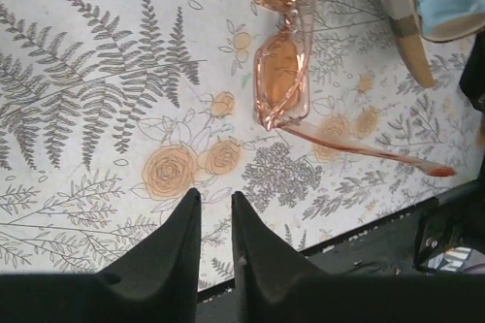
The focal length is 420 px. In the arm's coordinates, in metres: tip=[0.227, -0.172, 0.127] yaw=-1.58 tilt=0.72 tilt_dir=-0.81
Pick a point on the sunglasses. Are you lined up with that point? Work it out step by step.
Sunglasses: pixel (287, 25)
Going straight down, the gripper lands at: (109, 108)
Gap right in the image ≈ 0.130 m
Gap up in the image ≈ 0.039 m
Image right, in the arm's axes = (cos(yaw), sin(yaw)) = (cos(-1.58), sin(-1.58)) = (-0.009, -1.000)
Image up, in the arm's axes = (-sin(yaw), cos(yaw)) = (1.000, -0.009)
Move = gap right * image right + gap up * image up = 0.130 * (-0.009, -1.000) + 0.039 * (1.000, -0.009) = (0.038, -0.130) m
Goal = tip + move = (0.227, -0.172) + (0.038, -0.130) = (0.265, -0.302) m
Length of the move = sqrt(0.038^2 + (-0.130)^2) = 0.135 m
Lined up (within 0.02 m)? 0.135 >= 0.02, so no
